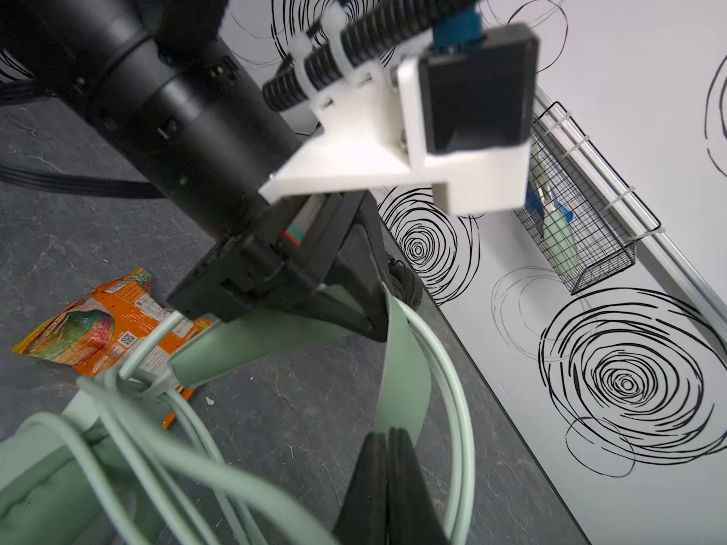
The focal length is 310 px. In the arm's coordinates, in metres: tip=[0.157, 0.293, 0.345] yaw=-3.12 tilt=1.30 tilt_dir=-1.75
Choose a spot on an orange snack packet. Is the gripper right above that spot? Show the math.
Orange snack packet: at (90, 335)
Where the gripper would land: (181, 542)
Offset right in the picture ~ -0.144 m
Offset up in the picture ~ 0.135 m
Picture right, in the arm's axes = (cos(yaw), sin(yaw)) = (cos(-3.12), sin(-3.12)) = (-1.000, -0.022)
Picture up, in the arm's axes = (-sin(yaw), cos(yaw)) = (0.022, -1.000)
Move = offset right * picture right + offset up * picture up = -0.144 * (-1.000, -0.022) + 0.135 * (0.022, -1.000) = (0.147, -0.132) m
New position = tip + move = (0.157, 0.293) + (0.147, -0.132) = (0.304, 0.161) m
Length of the move = sqrt(0.147**2 + (-0.132)**2) = 0.198 m
Lined up (within 0.02 m)? 0.198 >= 0.02, so no
